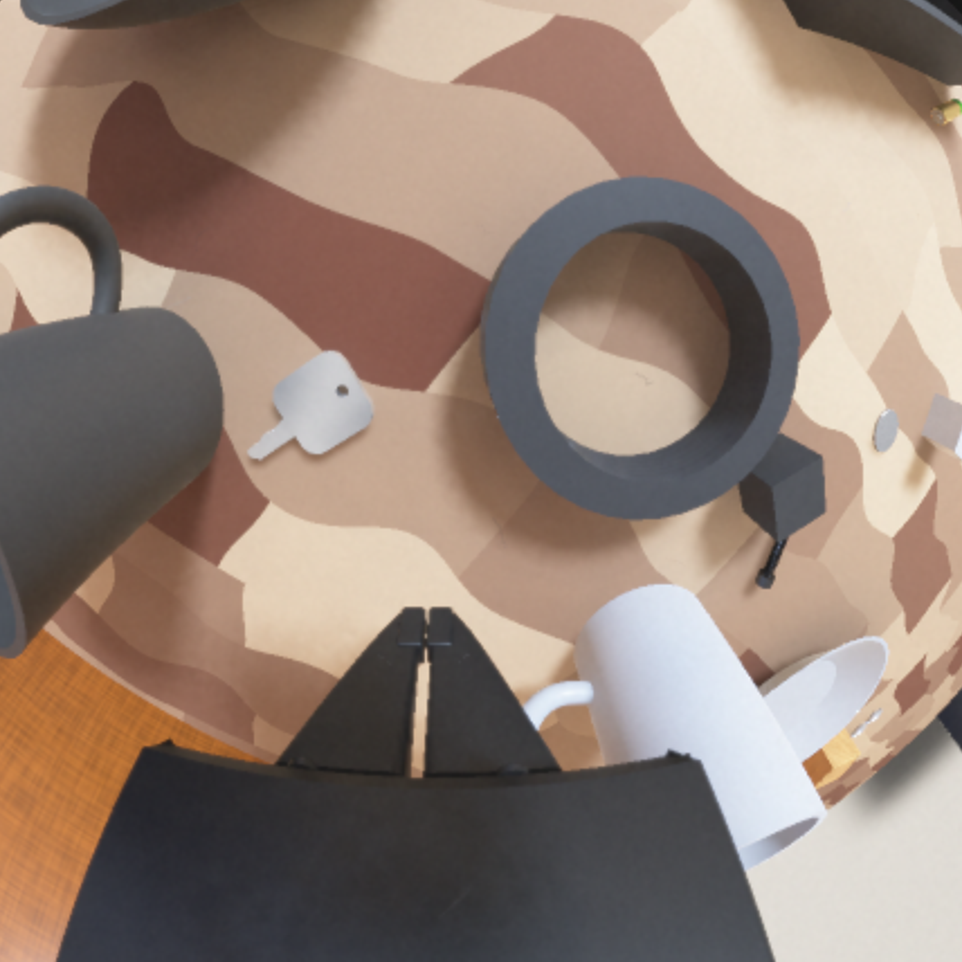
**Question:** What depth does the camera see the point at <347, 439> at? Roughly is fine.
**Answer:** The depth is 5 in.

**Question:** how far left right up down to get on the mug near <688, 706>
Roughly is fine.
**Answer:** Move 3 in right and 1 in down to align with the mug near <688, 706>.

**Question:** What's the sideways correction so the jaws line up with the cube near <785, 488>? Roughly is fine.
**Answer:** For the cube near <785, 488>: 5 in right.

